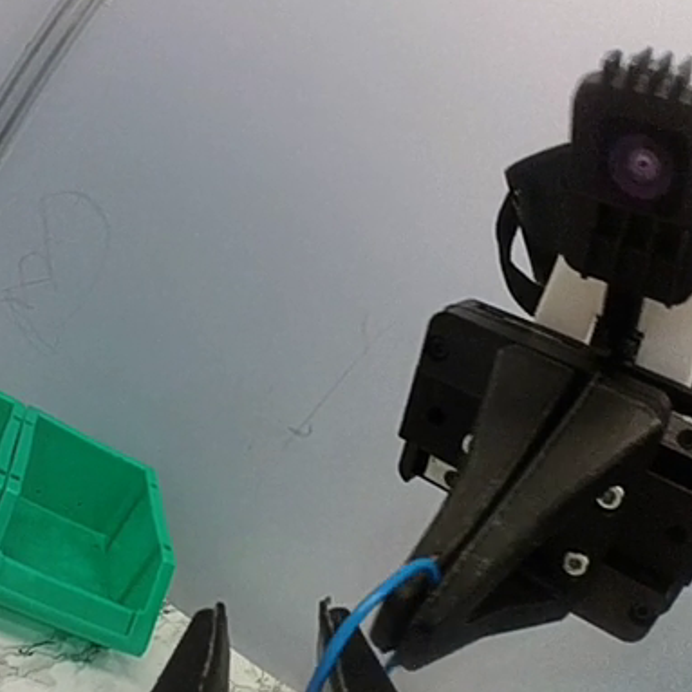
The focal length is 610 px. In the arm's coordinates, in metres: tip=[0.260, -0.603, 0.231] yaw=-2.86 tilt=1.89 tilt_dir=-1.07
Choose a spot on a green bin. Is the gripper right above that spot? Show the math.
Green bin: pixel (78, 557)
Where the gripper would land: below the image
Offset right in the image ≈ -0.049 m
Offset up in the image ≈ 0.343 m
Image right, in the arm's axes = (cos(yaw), sin(yaw)) = (cos(-2.86), sin(-2.86)) = (-0.961, -0.278)
Image up, in the arm's axes = (-sin(yaw), cos(yaw)) = (0.278, -0.961)
Move = offset right × image right + offset up × image up = -0.049 × (-0.961, -0.278) + 0.343 × (0.278, -0.961) = (0.142, -0.316) m
New position = tip + move = (0.260, -0.603) + (0.142, -0.316) = (0.402, -0.919) m
Length of the move = √(0.142² + (-0.316)²) = 0.346 m
Lined up (within 0.02 m)? 0.346 ≥ 0.02, so no
